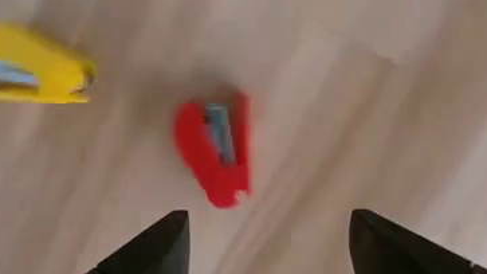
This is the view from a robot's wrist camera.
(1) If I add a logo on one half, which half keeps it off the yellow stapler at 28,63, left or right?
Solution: right
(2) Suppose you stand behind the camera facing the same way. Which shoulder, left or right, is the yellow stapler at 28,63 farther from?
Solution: right
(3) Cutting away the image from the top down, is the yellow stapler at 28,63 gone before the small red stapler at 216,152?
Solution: yes
